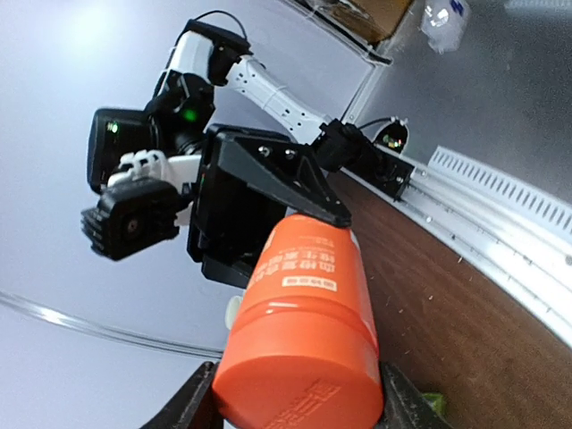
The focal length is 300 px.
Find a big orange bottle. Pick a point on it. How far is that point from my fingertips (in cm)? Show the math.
Where the fingertips would meet: pixel (297, 379), depth ~ 9.3 cm
Big orange bottle: pixel (298, 368), depth ~ 7.0 cm
Ahead = object depth - fingertip depth = 7.0 - 9.3 = -2.3 cm
Right of the fingertips ~ 0.0 cm
Down from the fingertips ~ -1.7 cm
Distance = sqrt(ahead**2 + right**2 + down**2) = sqrt((-2.3)**2 + 0.0**2 + (-1.7)**2) = 2.9 cm
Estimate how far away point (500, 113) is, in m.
0.36
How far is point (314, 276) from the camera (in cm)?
10.0
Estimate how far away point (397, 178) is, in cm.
50.5
